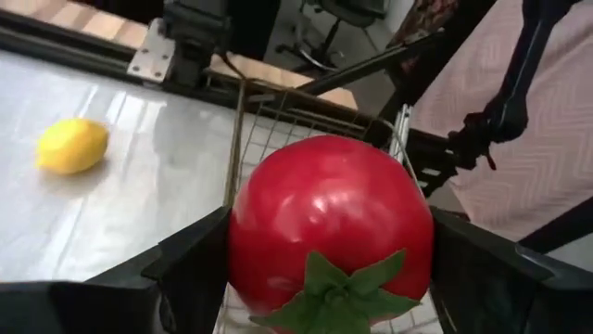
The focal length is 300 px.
<question>Printing this photo line by line beginning at the top, would the bumpy orange-red tomato at (330, 200) start printing earlier than the lemon?</question>
<answer>No.</answer>
<question>If this photo is mirrored horizontally, which side of the bumpy orange-red tomato at (330, 200) will the lemon be on, right or left?</question>
<answer>Right.</answer>
<question>Which statement about distance from the camera is false: the bumpy orange-red tomato at (330, 200) is nearer or the lemon is nearer?</question>
<answer>The lemon is nearer.</answer>
<question>Nudging the lemon so it sits further from the image's vertical centre line means moving it which way, left or right?</question>
<answer>Left.</answer>
<question>For which would a laser rangefinder at the camera measure a shorter light flight time: the bumpy orange-red tomato at (330, 200) or the lemon?</question>
<answer>The bumpy orange-red tomato.</answer>
<question>To crop the lemon out of the photo while keeping the bumpy orange-red tomato at (330, 200), which edge should you trim from: bottom or top?</question>
<answer>Top.</answer>
